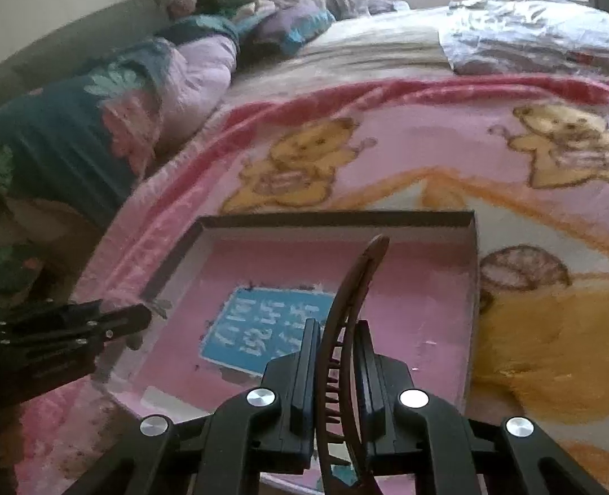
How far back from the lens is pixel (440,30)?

approx. 82.9 centimeters

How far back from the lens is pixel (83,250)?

approx. 57.2 centimeters

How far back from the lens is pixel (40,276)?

approx. 49.3 centimeters

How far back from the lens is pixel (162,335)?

approx. 32.7 centimeters

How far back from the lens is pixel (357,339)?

approx. 10.5 centimeters

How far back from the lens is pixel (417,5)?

approx. 199.8 centimeters

